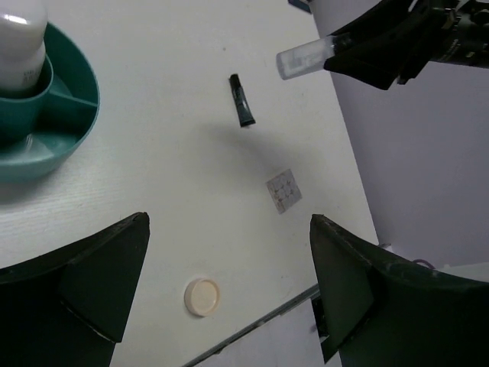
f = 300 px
the white bottle near <23, 17> sideways correction: left: 12.4 centimeters
the white bottle near <23, 17> offset from the fingertips along pointing direction: 10.8 centimeters
